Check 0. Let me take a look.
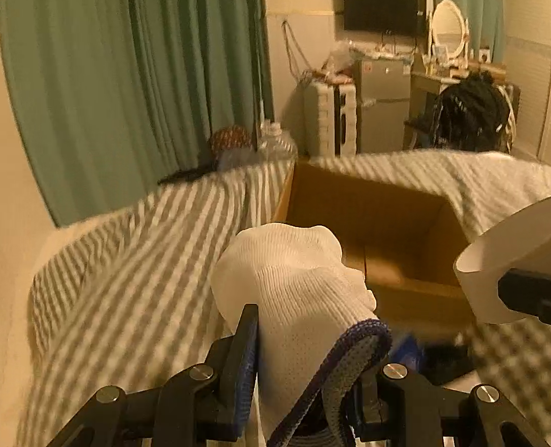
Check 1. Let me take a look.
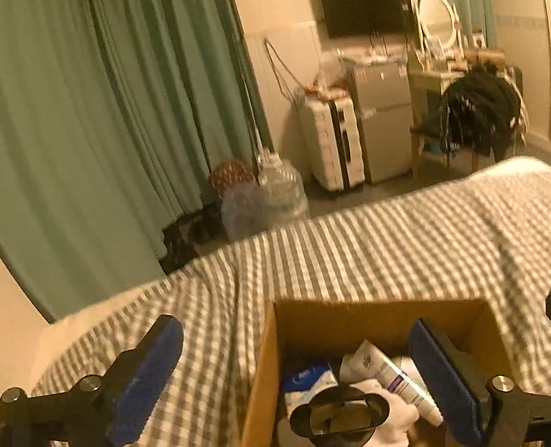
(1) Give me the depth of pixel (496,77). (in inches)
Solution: roughly 42.1 in
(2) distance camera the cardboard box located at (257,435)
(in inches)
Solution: roughly 7.6 in
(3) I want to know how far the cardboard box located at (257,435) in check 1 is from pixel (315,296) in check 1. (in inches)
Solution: roughly 9.3 in
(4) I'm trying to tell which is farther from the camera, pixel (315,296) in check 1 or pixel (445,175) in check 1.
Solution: pixel (445,175) in check 1
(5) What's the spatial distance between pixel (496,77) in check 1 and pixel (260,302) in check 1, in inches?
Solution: roughly 57.8 in
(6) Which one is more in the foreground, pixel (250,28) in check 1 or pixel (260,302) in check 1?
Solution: pixel (260,302) in check 1
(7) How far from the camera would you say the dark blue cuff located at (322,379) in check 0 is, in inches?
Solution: roughly 2.9 in
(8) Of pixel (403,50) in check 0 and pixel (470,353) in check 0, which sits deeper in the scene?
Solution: pixel (403,50) in check 0
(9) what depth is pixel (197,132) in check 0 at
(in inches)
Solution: roughly 87.3 in
